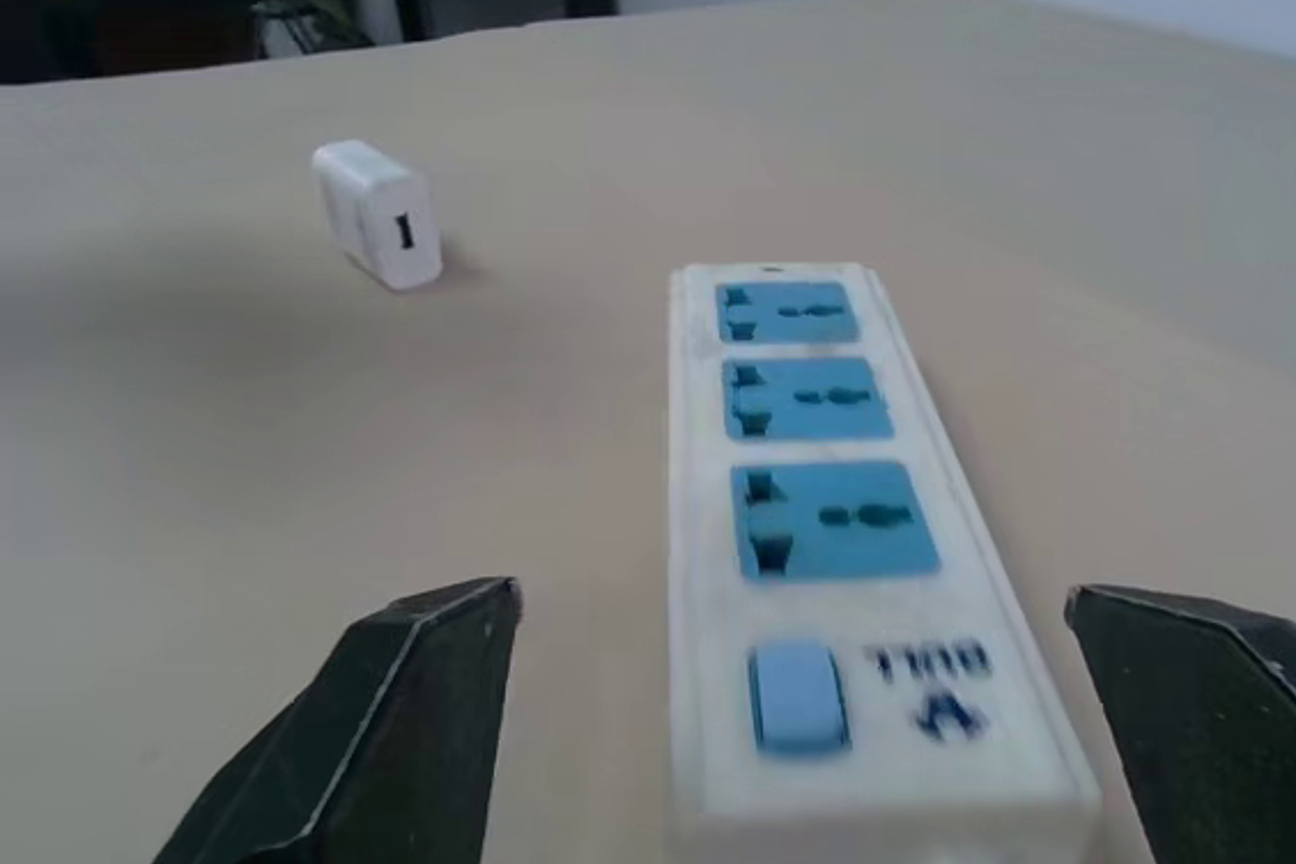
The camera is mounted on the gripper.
If a sensor reports each object's distance from the lens in meters, which reading would be higher, the white charger or the power strip? Format: JSON
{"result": "the white charger"}
Calling sorted(objects, key=lambda o: o.y) on pixel coordinates with y pointing down, which is first, the white charger or the power strip? Format: JSON
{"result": "the white charger"}
To push the blue switch away from the white charger, should I put my hand on the right or left side of the blue switch, as seen from the camera? Format: JSON
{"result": "left"}
If a hook dragged the white charger horizontally until it lined up with the picture's centre, would it move left or right? Format: JSON
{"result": "right"}
From a fixed spot the same distance from both, which of the white charger or the blue switch would need more zoom to fill the frame? Format: JSON
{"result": "the blue switch"}
Sweeping your gaze down the frame from its upper edge, which would you notice first, the power strip or the white charger? Format: JSON
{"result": "the white charger"}
